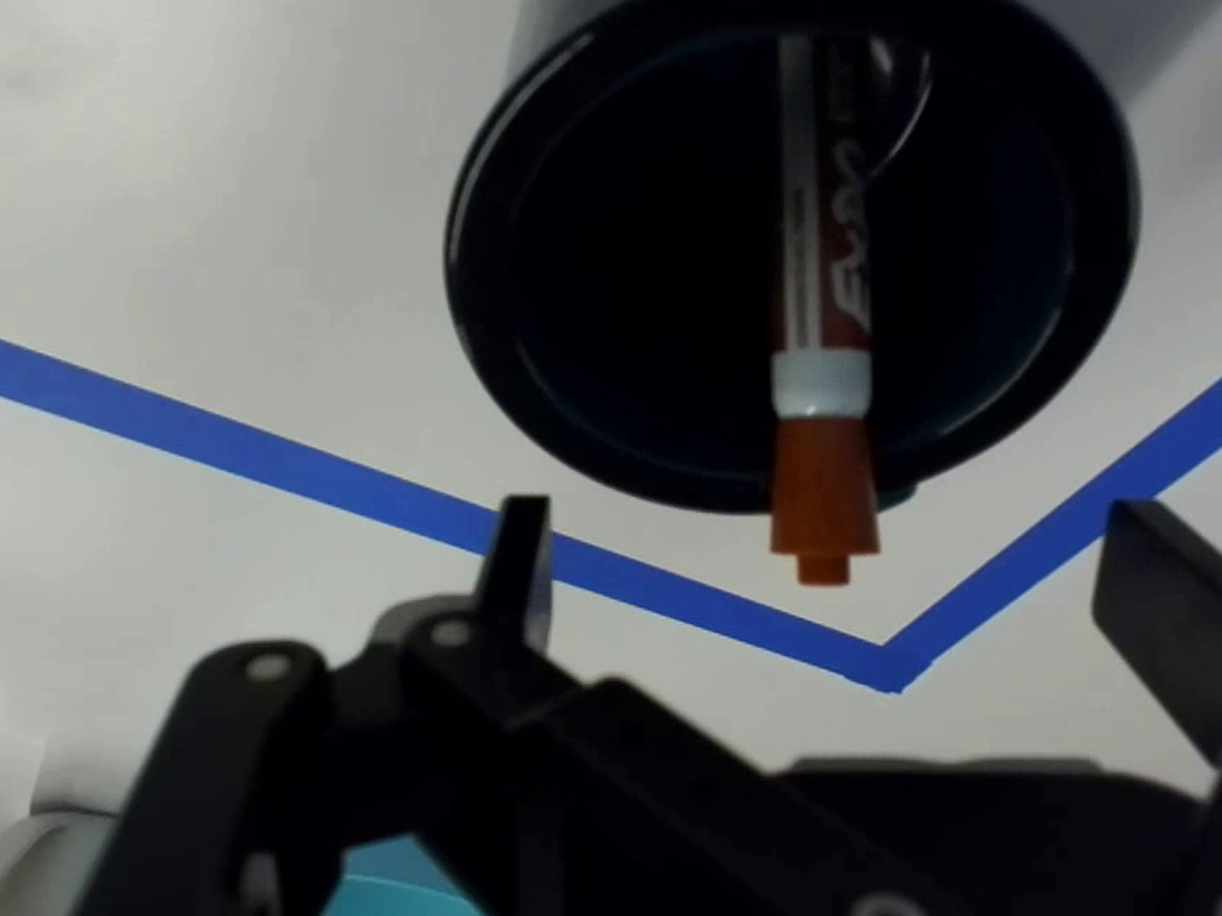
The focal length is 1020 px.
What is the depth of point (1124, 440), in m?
0.30
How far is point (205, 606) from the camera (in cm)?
37.4
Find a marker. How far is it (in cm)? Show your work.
Position in the image: (821, 488)
Endpoints: (773, 310), (869, 310)
Size in the image = 869 − 773 = 96 px
True size ≈ 1.6 cm
Distance = focal length × true size ÷ size in the image = 1020 × 1.6 ÷ 96 = 17.0 cm
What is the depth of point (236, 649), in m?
0.11
